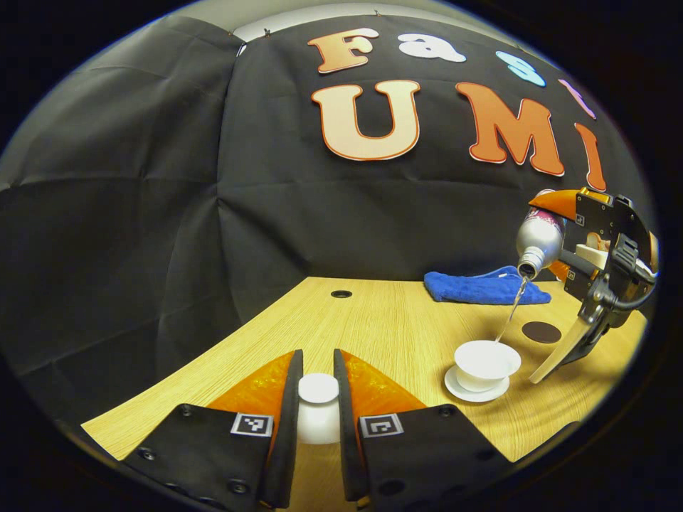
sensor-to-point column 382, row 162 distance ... 583 millimeters
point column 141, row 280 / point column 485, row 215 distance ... 887 millimeters
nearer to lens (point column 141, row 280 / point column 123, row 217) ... Point column 123, row 217
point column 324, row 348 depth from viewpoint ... 331 millimeters
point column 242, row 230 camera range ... 648 millimeters
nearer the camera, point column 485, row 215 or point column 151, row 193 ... Point column 151, row 193
